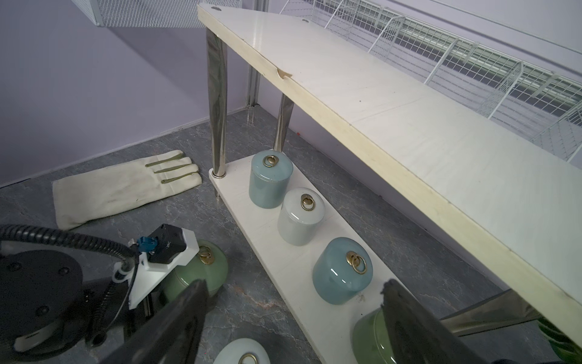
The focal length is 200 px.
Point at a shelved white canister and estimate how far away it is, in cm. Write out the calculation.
Position in the image: (301, 217)
Edge pixels: (286, 241), (312, 190)
Apparent size = √((312 - 286)² + (241 - 190)²) = 57 px
Actual size ≈ 10.1 cm
Distance from the camera = focal length · actual size / apparent size = 200 · 10.1 / 57 = 35.4 cm
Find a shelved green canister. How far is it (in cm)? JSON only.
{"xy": [369, 337], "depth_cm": 26.4}
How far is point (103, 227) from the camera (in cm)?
38.5
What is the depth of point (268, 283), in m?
0.392
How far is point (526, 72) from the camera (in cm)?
34.3
